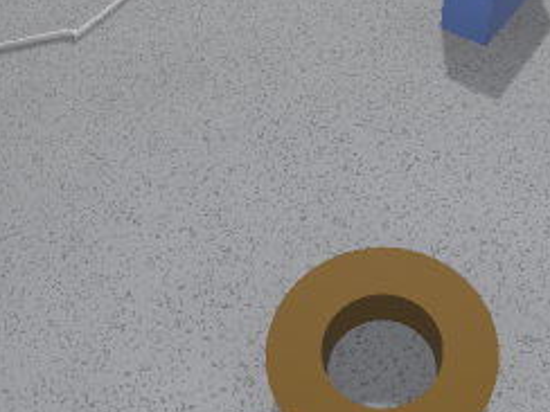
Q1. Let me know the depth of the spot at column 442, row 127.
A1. around 19.8 cm

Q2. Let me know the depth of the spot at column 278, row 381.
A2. around 13.4 cm

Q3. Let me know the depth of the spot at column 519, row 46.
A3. around 21.9 cm

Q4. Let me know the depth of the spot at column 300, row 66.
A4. around 23.0 cm

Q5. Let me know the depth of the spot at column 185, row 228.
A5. around 19.0 cm

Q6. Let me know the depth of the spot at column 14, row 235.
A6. around 20.4 cm

